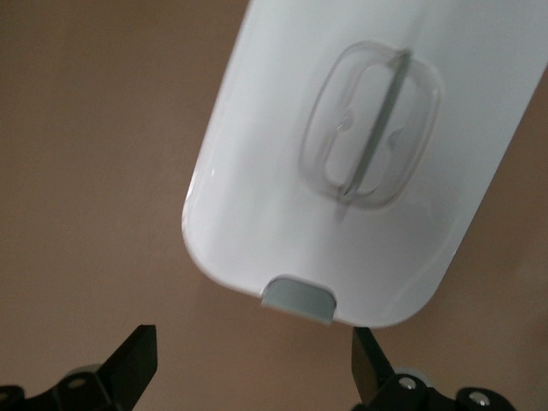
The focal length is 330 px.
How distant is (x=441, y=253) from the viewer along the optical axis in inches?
11.51

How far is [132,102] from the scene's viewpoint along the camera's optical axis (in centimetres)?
38.9

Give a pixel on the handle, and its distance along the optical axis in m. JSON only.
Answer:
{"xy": [372, 141], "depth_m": 0.267}

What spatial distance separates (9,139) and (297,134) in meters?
0.35

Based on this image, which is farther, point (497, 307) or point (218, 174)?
point (497, 307)

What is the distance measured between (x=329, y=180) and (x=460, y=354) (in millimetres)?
396

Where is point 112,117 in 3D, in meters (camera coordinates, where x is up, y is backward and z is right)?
(0.108, -0.391, -0.194)

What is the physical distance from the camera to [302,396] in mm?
485

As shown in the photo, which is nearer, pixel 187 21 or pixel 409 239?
pixel 409 239

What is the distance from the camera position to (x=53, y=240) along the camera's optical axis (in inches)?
16.30

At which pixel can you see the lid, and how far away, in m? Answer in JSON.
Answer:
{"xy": [282, 222], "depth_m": 0.276}

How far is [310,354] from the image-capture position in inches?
18.60

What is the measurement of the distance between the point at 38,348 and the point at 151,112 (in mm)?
349

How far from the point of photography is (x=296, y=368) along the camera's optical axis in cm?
47.5

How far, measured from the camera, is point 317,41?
246 millimetres

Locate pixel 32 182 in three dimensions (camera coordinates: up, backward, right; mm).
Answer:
(32, -399, -295)

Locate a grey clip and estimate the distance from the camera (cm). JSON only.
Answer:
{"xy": [294, 298], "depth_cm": 28.9}

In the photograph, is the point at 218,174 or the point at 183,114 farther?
the point at 183,114

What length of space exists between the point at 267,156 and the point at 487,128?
0.602 ft

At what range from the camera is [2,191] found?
15.66 inches
